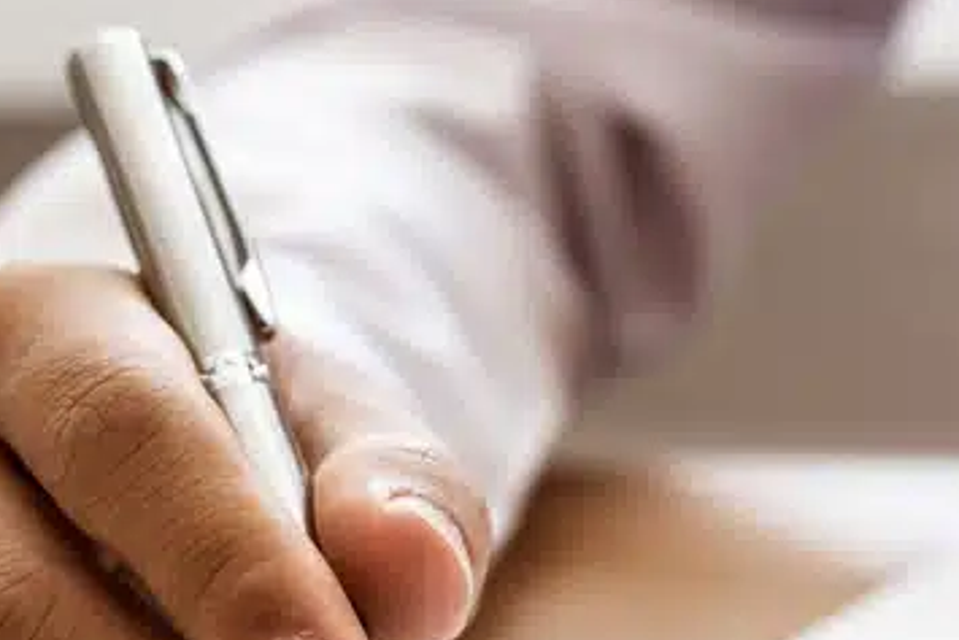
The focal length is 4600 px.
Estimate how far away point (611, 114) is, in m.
0.913
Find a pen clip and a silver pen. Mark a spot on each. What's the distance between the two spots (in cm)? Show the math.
Pen clip: pixel (214, 198), depth ≈ 62.4 cm
Silver pen: pixel (247, 392), depth ≈ 58.8 cm
Offset across the image ≈ 3.0 cm
Depth offset = 62.4 − 58.8 = 3.6 cm
Straight-line distance = √(offset across the image² + depth offset²) = √(3.0² + 3.6²) = 4.7 cm
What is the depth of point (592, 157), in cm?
90.2
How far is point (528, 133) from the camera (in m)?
0.878
